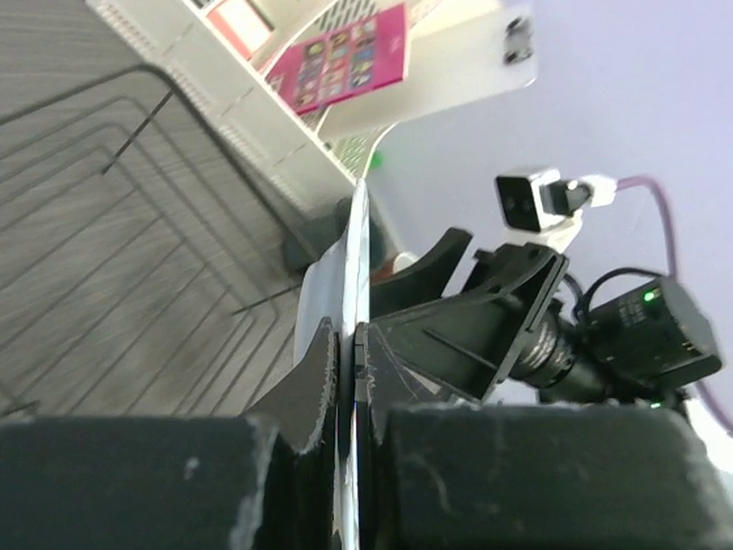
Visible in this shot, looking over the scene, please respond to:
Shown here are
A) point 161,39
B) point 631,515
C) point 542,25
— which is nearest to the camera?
point 631,515

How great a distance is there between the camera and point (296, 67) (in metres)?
0.641

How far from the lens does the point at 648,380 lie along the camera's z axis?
344 millimetres

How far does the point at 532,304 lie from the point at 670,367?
115 mm

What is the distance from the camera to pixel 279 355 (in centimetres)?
53.7

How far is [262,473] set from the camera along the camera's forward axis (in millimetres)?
32

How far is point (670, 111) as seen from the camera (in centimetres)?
65.4

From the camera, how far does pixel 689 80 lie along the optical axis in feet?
2.083

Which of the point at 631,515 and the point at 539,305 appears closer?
the point at 631,515

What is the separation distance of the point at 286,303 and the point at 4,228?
0.274 m

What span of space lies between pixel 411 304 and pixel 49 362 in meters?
0.263

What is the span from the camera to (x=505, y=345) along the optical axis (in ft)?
0.965

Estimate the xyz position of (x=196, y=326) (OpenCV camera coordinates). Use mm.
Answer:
(-155, 47, 470)

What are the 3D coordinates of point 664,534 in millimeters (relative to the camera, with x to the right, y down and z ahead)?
(17, 15, 30)

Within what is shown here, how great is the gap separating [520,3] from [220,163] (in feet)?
1.508

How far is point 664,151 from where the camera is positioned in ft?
2.206

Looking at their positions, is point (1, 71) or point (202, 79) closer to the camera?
point (1, 71)

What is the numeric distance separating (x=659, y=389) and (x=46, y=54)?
1.842ft

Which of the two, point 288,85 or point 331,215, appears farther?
point 288,85

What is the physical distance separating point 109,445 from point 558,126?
0.772 metres

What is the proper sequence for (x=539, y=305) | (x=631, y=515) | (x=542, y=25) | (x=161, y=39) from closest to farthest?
(x=631, y=515)
(x=539, y=305)
(x=161, y=39)
(x=542, y=25)

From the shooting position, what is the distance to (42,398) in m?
0.354

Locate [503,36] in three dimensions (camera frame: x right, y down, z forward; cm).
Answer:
(15.7, -27.5, 58.3)
